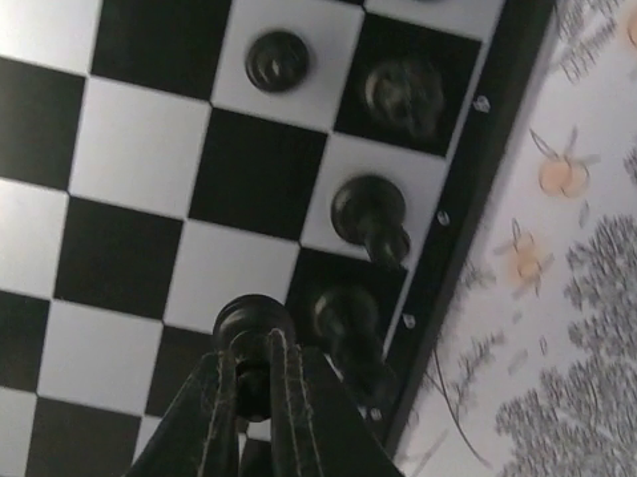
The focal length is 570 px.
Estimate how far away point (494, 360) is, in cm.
18.4
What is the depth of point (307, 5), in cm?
13.9
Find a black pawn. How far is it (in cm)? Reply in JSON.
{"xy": [279, 61], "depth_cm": 13.7}
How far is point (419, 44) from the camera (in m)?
0.14
